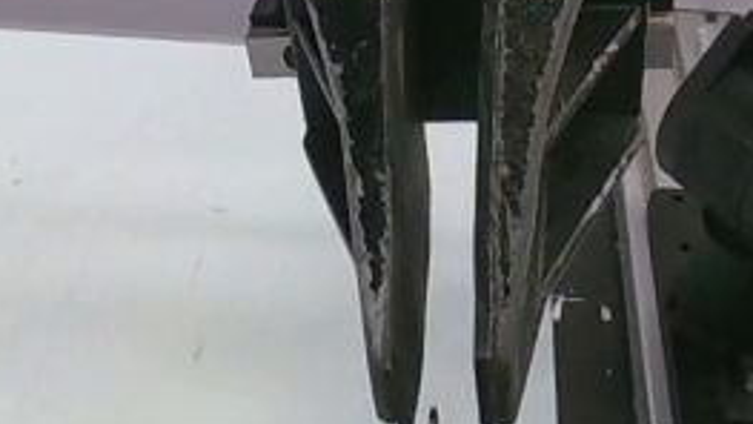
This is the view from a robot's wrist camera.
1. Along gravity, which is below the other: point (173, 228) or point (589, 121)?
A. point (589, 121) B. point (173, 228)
B
